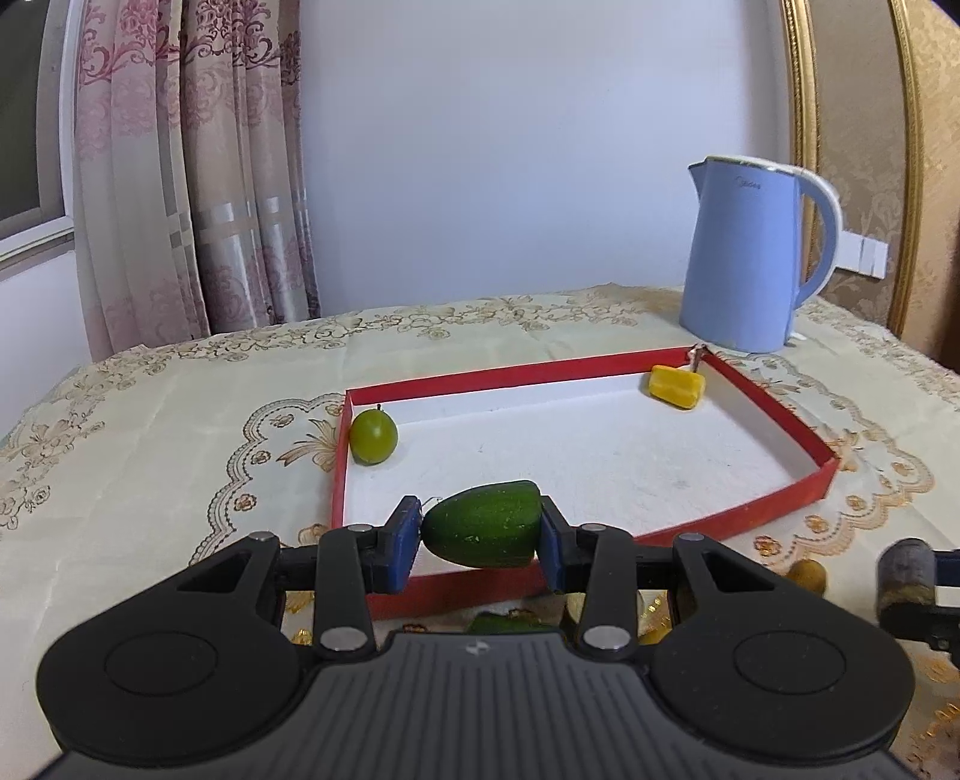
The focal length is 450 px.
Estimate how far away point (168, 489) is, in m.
0.28
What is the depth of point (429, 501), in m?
0.27
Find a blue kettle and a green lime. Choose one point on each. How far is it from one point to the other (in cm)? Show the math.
Blue kettle: at (744, 291), depth ≈ 44.6 cm
Green lime: at (371, 431), depth ≈ 29.4 cm
Gap across the image ≈ 41.0 cm
Depth gap = 44.6 - 29.4 = 15.2 cm
Total distance = √(gap across the image² + depth gap²) = √(41.0² + 15.2²) = 43.7 cm
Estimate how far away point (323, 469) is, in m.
0.30
